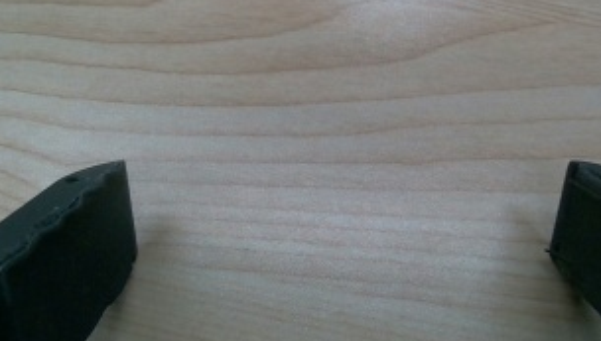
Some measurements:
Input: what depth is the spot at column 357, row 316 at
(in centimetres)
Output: Approximately 9.2 centimeters.
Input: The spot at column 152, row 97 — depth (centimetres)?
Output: Approximately 11.5 centimeters.
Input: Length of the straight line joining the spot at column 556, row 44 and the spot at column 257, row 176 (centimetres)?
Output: Approximately 9.4 centimeters.
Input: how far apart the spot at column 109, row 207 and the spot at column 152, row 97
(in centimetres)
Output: Approximately 4.7 centimeters.
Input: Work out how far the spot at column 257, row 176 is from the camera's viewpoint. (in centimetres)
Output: Approximately 10.5 centimeters.
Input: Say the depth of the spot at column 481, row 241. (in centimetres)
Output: Approximately 9.8 centimeters.
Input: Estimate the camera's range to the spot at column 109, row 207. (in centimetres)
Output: Approximately 7.7 centimeters.
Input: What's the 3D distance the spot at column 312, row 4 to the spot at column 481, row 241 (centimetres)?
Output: Approximately 8.2 centimeters.
